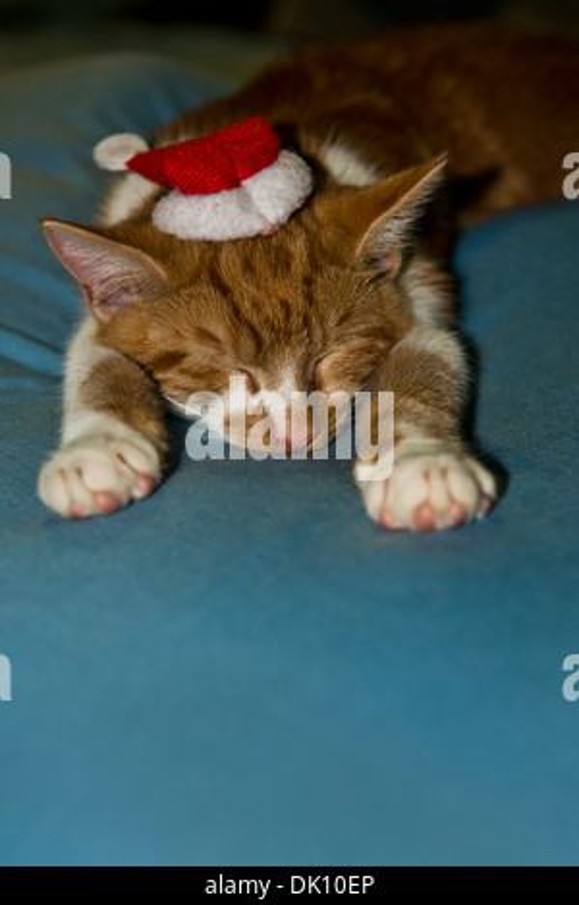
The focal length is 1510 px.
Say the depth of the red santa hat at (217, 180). about 41.5 cm
